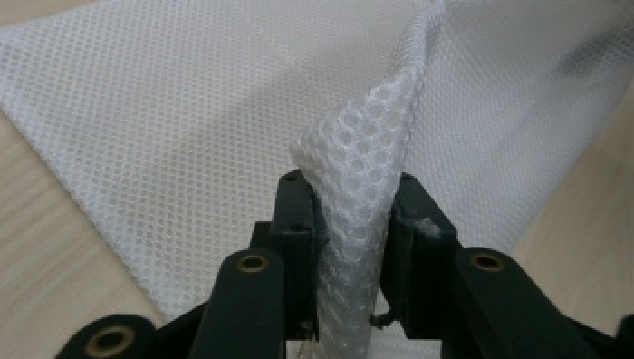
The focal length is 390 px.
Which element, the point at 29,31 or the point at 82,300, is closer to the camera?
the point at 82,300

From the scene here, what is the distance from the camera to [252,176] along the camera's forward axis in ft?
0.664

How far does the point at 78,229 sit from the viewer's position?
0.168 meters

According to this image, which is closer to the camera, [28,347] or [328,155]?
[328,155]

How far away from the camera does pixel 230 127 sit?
21.1 centimetres

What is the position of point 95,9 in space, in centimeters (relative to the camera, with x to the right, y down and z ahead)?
(-12.8, -9.8, 22.2)

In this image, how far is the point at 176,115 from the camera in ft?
0.672

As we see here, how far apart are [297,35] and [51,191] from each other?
171 millimetres

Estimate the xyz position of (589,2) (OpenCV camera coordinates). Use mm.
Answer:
(130, -84, 186)

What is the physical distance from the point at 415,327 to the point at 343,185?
1.29 inches

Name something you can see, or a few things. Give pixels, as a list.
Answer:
- mesh cloth (154, 89)

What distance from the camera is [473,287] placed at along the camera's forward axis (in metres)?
0.064

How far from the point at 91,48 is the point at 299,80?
0.117m

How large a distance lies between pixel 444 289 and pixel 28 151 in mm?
190

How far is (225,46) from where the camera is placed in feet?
0.780

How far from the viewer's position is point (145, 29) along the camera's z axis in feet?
0.741

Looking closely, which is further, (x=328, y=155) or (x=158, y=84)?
(x=158, y=84)

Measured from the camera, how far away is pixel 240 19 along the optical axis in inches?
9.96
